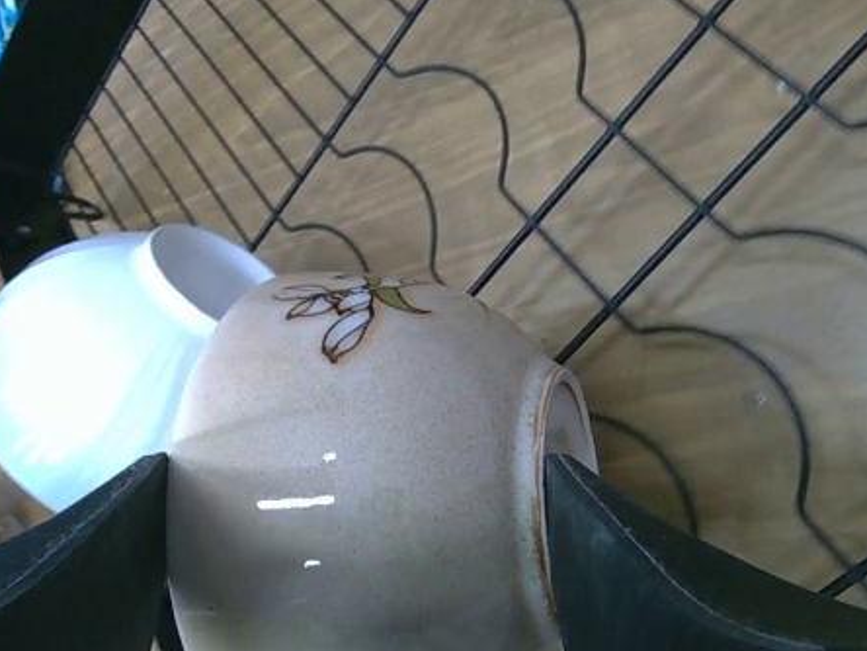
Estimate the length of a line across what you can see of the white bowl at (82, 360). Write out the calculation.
Real size ~ 9.0 cm
Opposite edges: (17, 481), (168, 225)
Size in pixels = sqrt((168 - 17)**2 + (481 - 225)**2) = 297 px
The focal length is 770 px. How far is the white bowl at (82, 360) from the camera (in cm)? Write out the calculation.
Depth = focal length * real size / size in pixels = 770 * 9.0 / 297 = 23.3 cm
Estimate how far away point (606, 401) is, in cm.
24.1
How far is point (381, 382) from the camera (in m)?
0.139
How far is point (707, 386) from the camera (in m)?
0.223
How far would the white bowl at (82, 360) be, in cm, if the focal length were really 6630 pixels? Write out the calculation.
Depth = focal length * real size / size in pixels = 6630 * 9.0 / 297 = 200.9 cm
